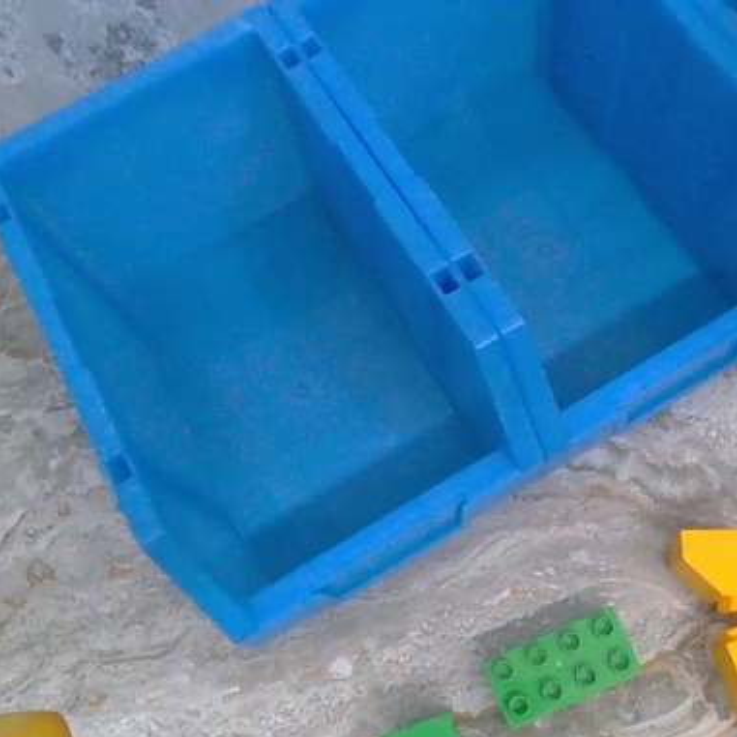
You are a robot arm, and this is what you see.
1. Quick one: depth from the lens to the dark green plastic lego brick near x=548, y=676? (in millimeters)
333 mm
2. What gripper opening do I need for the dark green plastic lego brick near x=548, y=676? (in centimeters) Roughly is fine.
3 cm
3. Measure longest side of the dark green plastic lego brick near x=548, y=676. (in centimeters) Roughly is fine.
6 cm
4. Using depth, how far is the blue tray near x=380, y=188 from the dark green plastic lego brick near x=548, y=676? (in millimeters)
219 mm
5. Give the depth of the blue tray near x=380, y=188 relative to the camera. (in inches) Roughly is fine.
12 in
